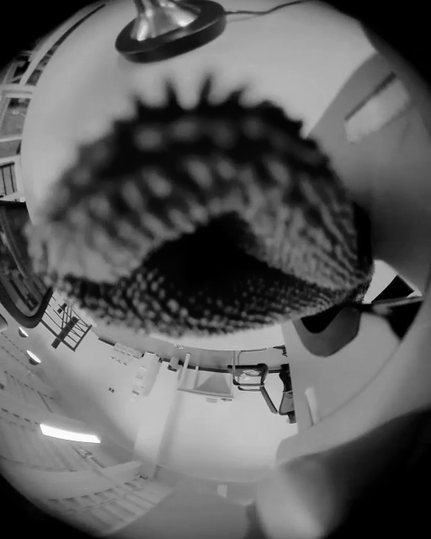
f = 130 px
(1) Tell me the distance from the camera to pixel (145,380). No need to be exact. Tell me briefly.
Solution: About 7 feet.
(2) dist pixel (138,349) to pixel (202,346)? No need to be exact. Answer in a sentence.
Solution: That's roughly 12 feet.
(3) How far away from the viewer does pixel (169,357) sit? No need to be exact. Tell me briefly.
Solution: Looks like 9 feet.
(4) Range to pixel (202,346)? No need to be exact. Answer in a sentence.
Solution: That's 1 foot.
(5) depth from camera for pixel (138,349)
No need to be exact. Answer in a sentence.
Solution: I'd say 9 feet.
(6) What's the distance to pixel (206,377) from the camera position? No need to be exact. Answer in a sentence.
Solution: The depth is 8 feet.
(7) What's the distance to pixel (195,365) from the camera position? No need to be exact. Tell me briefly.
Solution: 9 feet from the camera.
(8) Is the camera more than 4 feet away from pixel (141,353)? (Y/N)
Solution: Y
